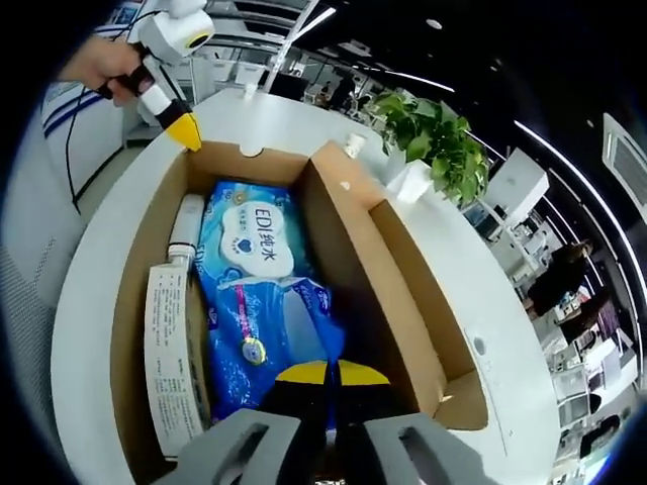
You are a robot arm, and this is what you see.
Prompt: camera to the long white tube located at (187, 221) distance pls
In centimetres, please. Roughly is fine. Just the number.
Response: 18

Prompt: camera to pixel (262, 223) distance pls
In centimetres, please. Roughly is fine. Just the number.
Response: 22

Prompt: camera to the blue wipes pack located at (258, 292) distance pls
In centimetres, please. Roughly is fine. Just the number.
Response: 14

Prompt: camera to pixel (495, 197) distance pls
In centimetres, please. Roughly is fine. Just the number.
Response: 398

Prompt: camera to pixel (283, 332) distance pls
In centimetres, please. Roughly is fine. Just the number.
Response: 13

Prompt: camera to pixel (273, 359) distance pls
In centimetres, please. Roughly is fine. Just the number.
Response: 12

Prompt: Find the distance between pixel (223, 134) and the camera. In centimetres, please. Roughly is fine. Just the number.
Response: 40

